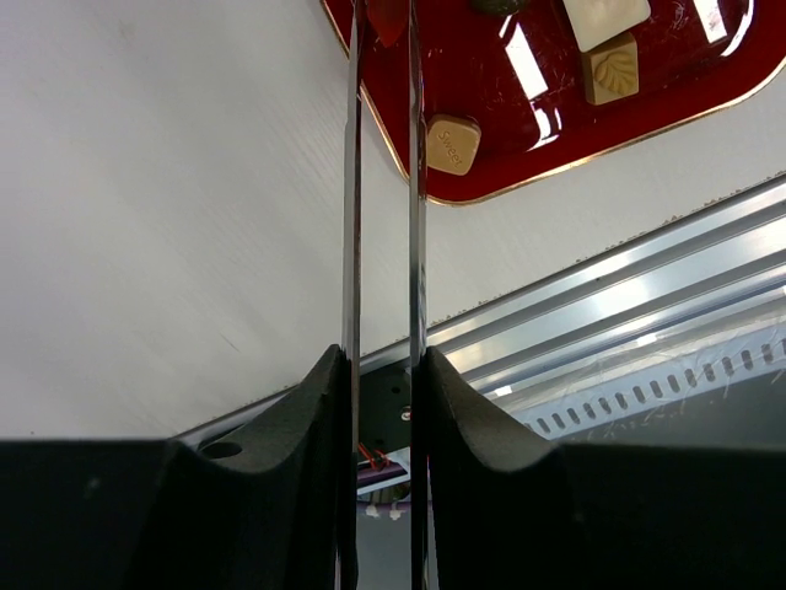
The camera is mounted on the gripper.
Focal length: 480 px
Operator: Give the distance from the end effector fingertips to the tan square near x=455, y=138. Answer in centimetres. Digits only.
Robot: 12.2
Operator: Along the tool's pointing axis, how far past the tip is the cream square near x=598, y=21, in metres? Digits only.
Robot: 0.117
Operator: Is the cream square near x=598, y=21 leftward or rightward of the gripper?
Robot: right
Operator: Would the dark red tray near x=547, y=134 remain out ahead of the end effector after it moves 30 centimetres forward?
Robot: No.
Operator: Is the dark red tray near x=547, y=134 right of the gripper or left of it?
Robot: right
